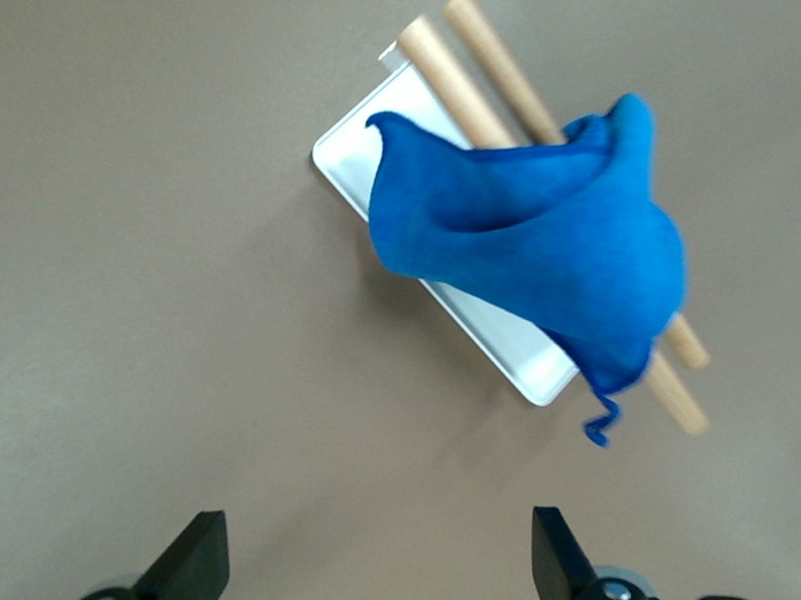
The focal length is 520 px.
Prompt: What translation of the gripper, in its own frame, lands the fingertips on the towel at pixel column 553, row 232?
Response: Right 6.9 cm; up 9.6 cm; forward 6.2 cm.

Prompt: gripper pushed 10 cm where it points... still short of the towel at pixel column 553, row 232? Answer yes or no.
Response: No.

